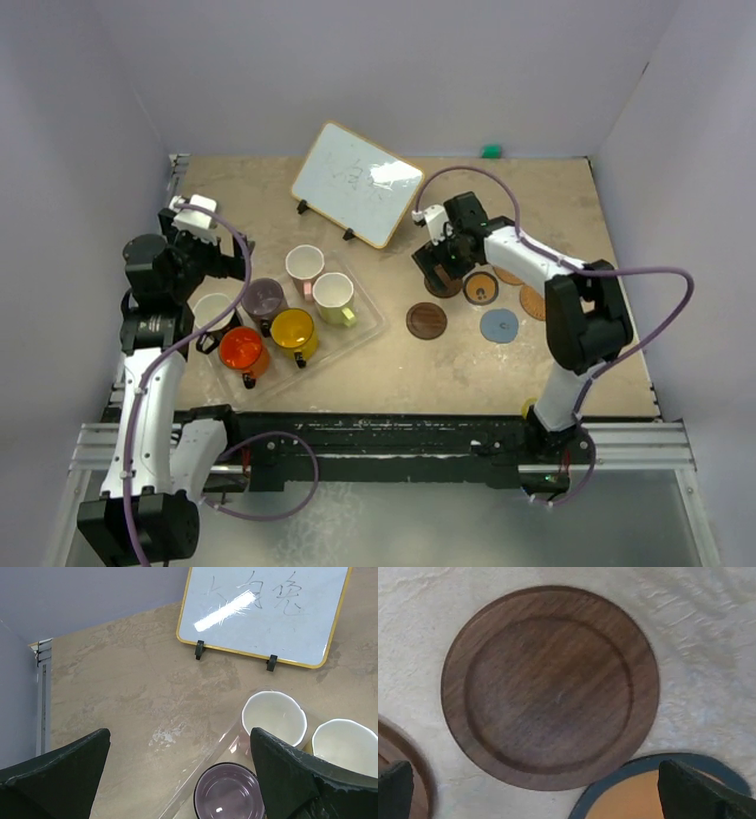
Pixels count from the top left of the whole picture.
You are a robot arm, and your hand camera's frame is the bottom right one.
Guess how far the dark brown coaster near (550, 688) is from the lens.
0.173 m

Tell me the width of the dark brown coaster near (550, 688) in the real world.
0.090 m

